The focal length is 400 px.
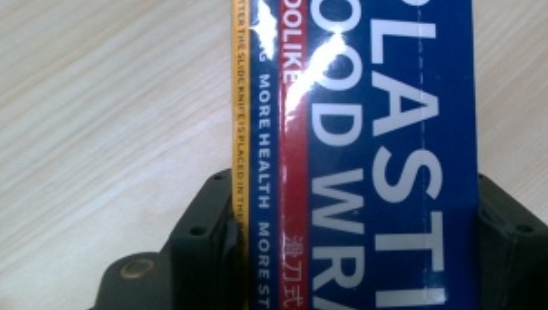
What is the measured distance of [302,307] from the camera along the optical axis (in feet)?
0.243

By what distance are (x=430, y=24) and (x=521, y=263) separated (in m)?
0.051

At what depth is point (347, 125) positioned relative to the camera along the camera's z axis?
78 mm

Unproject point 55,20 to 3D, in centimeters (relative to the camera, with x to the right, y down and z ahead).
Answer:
(-8.8, -5.4, 16.9)

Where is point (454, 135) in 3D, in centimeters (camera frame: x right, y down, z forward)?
(3.8, -0.4, 7.9)

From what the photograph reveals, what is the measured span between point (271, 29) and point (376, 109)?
27mm

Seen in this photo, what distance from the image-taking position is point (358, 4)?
0.265ft

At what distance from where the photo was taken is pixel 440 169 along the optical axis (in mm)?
79

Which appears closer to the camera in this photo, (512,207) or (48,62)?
(512,207)

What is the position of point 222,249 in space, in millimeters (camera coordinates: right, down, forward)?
(-10, 18, 75)

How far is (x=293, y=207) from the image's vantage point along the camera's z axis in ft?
0.250

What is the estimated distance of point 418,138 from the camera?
7.9 cm

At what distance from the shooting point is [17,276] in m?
0.162

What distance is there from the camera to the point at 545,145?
6.59 inches

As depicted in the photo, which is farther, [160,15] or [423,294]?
[160,15]

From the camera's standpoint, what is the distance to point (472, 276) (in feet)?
0.249

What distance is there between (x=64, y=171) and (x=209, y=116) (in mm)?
62

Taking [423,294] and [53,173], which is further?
[53,173]

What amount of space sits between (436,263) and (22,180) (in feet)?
0.525

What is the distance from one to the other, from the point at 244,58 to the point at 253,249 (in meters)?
0.038
